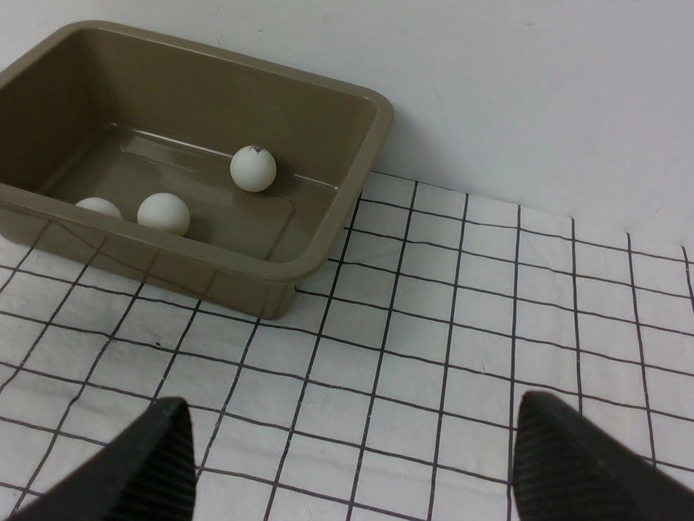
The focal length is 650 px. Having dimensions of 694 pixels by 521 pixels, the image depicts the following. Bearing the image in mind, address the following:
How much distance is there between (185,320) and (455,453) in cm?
21.7

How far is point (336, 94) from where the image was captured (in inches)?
21.80

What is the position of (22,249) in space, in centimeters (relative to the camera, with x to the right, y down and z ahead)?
(-25.8, -0.9, 51.9)

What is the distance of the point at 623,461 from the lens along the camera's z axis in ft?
0.297

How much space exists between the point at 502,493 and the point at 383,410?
0.303 ft

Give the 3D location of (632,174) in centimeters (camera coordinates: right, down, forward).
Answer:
(24.1, -7.3, 56.3)

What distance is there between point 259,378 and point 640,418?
0.270 metres

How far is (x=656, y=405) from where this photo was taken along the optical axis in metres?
0.477

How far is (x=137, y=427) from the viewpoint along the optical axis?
101 mm

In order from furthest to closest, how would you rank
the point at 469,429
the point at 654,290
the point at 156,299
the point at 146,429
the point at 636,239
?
1. the point at 636,239
2. the point at 654,290
3. the point at 156,299
4. the point at 469,429
5. the point at 146,429

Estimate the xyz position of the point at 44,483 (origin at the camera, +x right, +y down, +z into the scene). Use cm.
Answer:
(-18.3, 13.5, 39.3)

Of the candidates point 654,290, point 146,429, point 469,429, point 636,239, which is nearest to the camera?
point 146,429

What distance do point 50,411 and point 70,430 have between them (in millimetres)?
21

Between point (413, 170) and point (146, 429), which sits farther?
point (413, 170)

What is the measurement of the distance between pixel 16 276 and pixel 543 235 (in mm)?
439

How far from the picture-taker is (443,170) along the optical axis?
612 millimetres

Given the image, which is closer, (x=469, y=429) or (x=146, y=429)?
(x=146, y=429)

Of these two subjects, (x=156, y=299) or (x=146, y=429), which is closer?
(x=146, y=429)

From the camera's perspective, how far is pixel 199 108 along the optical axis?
603 mm

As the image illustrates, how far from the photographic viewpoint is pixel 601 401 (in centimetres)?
47.5

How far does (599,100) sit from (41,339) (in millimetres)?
458

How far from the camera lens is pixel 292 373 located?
46.5 centimetres

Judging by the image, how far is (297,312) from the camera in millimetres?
504
